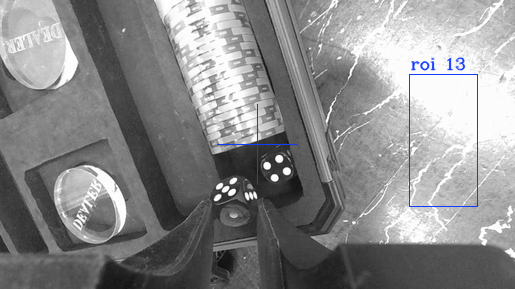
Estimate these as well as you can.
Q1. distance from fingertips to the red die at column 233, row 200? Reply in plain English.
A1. Close to 0.5 inches.

